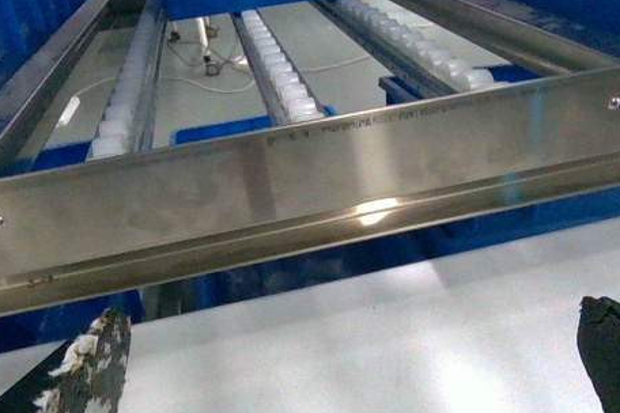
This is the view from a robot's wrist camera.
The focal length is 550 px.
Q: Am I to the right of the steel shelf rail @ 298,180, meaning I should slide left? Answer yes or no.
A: Yes.
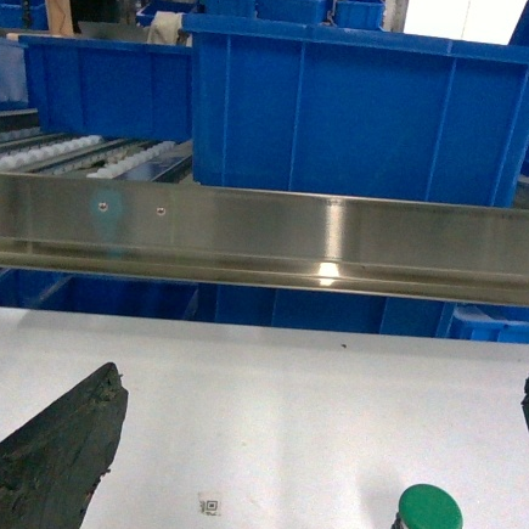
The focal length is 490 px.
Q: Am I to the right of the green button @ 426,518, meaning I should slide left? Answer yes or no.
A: No.
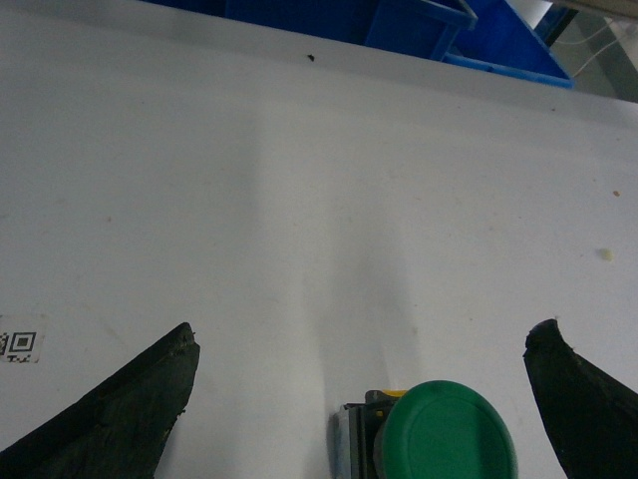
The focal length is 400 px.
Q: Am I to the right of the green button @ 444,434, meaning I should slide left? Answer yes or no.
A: No.
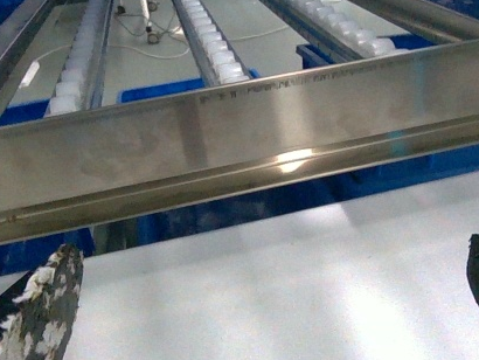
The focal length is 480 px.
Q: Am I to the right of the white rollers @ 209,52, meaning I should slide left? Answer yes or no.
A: Yes.
